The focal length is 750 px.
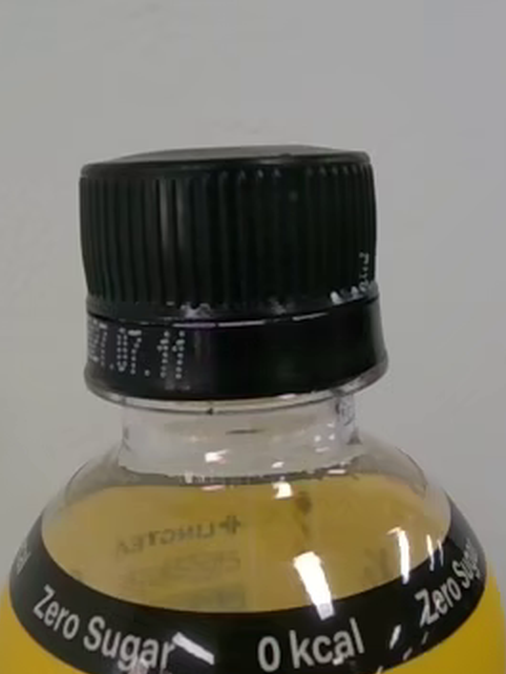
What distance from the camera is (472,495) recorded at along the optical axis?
1.012 feet

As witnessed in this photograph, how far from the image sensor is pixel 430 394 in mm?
292

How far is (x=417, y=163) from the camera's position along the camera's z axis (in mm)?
274

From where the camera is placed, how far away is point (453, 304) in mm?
289

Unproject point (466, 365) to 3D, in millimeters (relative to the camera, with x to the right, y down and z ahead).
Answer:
(84, 12, 296)

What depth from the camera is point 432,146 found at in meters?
0.28

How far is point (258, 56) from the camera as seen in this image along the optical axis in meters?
0.25

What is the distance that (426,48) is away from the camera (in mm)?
268

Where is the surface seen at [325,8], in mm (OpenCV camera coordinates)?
(24, -105, 255)

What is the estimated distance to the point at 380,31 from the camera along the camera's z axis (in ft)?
0.86

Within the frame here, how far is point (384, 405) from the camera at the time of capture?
0.29 m

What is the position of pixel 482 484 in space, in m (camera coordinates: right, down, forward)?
(0.097, 0.062, 0.309)

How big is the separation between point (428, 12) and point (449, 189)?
59mm
